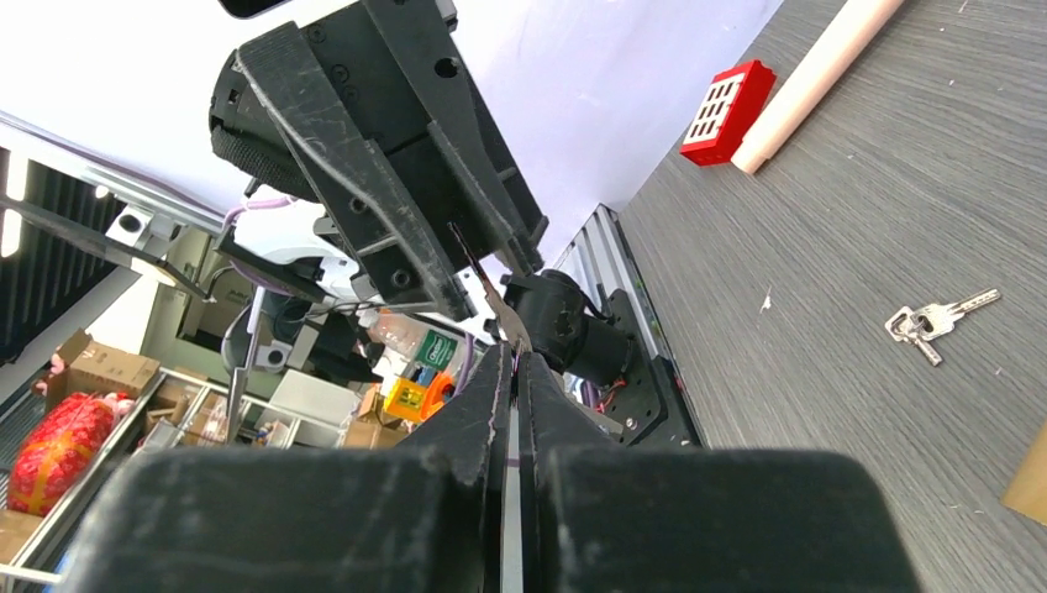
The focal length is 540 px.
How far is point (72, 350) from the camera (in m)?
3.482
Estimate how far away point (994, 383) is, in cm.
26.3
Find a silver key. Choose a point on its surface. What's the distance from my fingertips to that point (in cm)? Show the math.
Where the fingertips would meet: at (515, 359), depth ≈ 14.9 cm
Silver key: at (899, 326), depth ≈ 31.6 cm
Forward = object depth − fingertip depth = 31.6 − 14.9 = 16.7 cm
Right of the fingertips ≈ 22.6 cm
Down from the fingertips ≈ 0.0 cm
Distance = √(forward² + right² + down²) = √(16.7² + 22.6² + 0.0²) = 28.1 cm
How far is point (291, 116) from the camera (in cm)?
16.3
